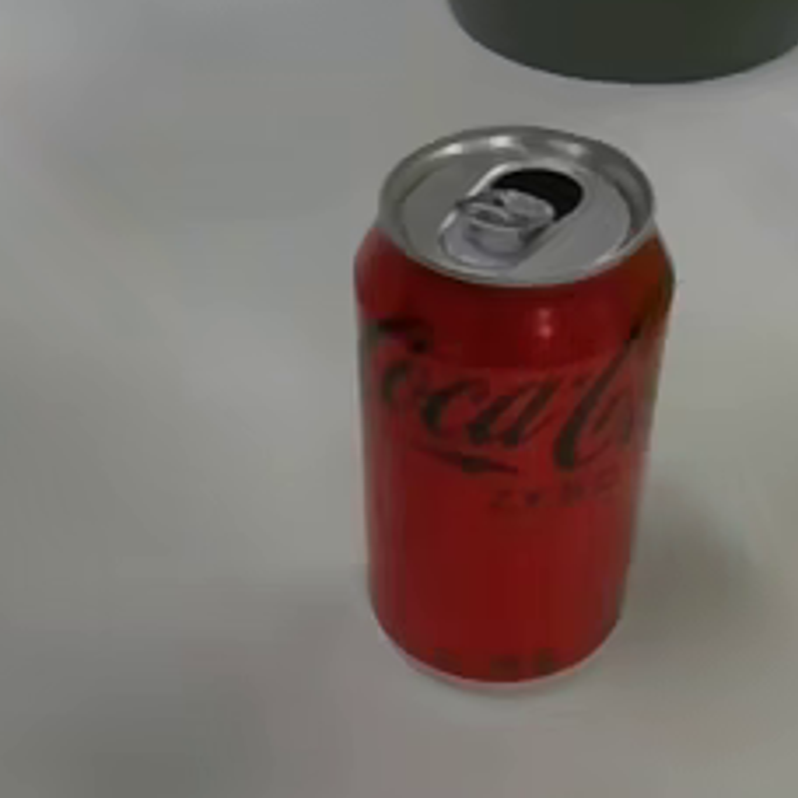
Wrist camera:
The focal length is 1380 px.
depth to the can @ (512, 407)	27.1 centimetres.
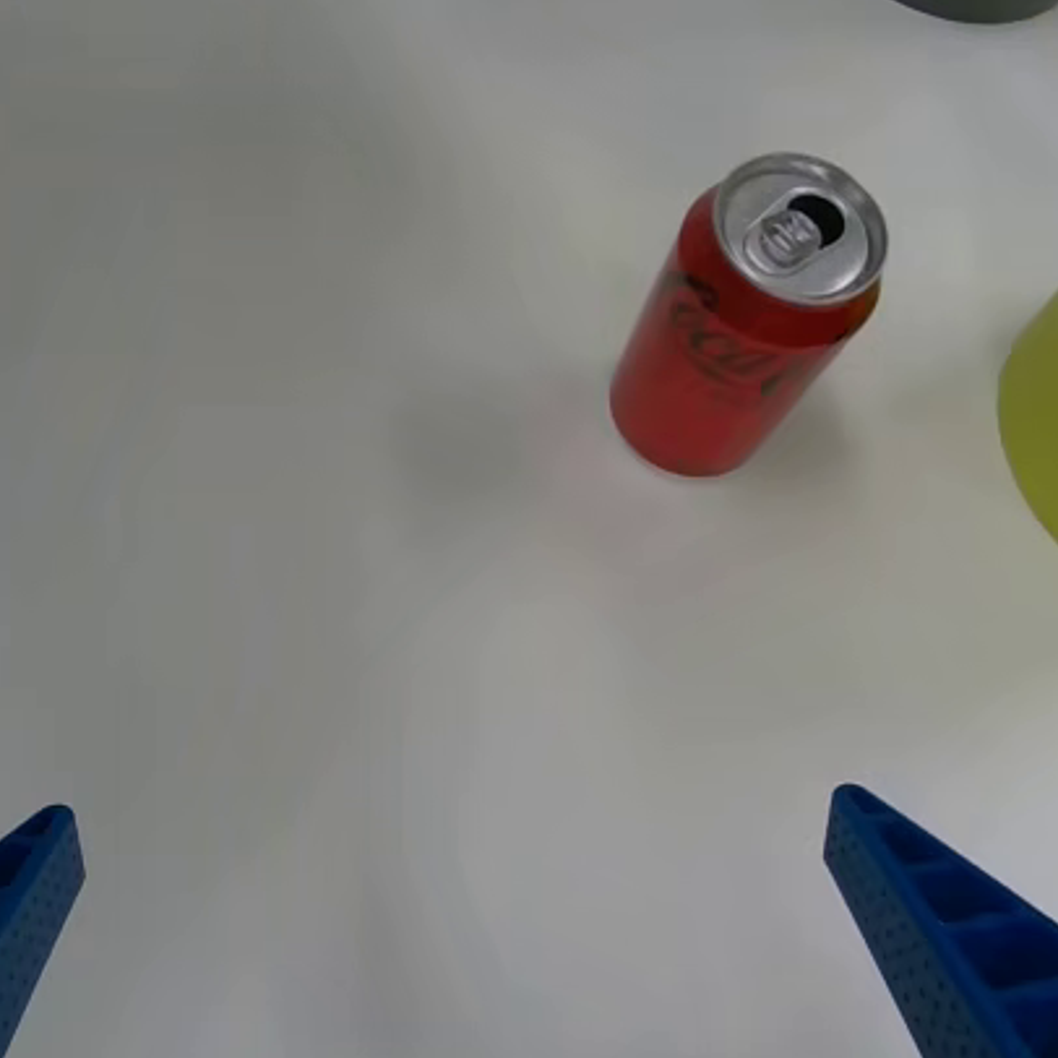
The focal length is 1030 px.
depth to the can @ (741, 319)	30.8 centimetres.
